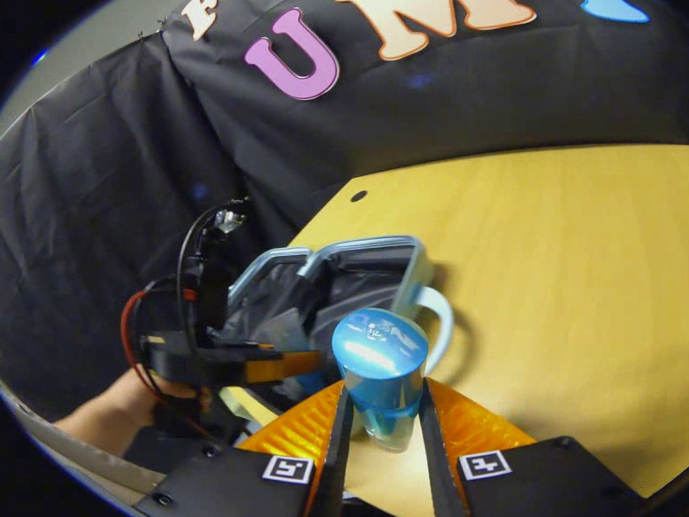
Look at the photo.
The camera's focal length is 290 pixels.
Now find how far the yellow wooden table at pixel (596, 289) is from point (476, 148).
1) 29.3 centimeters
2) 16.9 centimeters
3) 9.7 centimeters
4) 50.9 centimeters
4
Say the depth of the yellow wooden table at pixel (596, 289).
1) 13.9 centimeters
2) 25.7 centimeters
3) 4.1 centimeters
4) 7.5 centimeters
2
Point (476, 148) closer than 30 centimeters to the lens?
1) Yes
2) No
2
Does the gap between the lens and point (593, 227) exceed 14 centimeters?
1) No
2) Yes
2
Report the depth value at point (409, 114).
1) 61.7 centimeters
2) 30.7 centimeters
1
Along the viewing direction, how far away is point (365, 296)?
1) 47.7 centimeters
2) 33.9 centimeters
1
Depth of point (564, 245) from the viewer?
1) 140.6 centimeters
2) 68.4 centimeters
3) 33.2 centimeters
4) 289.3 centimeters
3
